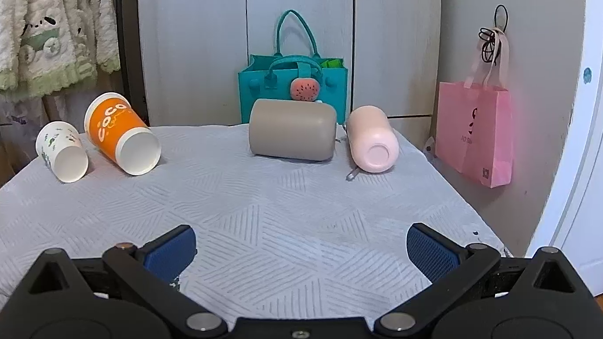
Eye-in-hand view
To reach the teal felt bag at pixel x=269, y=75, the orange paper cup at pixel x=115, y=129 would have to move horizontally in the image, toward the right.
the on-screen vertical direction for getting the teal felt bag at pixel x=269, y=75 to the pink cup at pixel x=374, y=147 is down
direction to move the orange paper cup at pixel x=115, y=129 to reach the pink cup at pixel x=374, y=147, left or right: right
